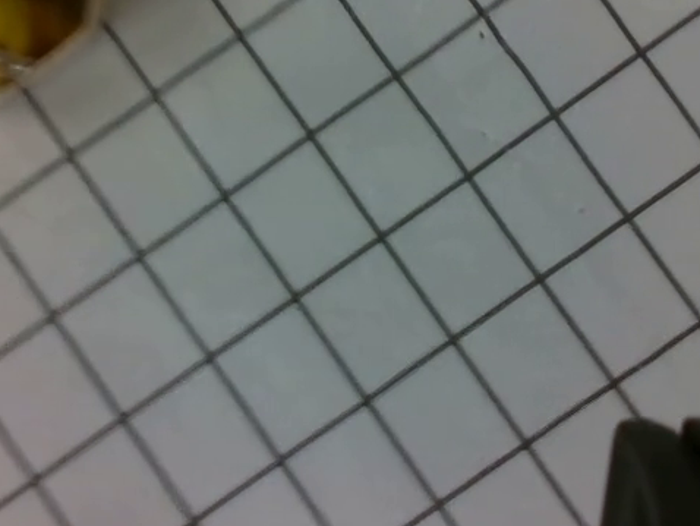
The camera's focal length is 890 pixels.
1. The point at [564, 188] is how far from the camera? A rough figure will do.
~38 centimeters
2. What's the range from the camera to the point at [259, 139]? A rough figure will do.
~38 centimeters
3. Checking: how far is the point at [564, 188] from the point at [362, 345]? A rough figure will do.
~11 centimeters
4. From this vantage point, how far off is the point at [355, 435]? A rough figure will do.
~38 centimeters
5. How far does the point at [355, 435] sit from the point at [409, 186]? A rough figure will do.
~11 centimeters
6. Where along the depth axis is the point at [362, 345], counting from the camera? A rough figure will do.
~38 centimeters
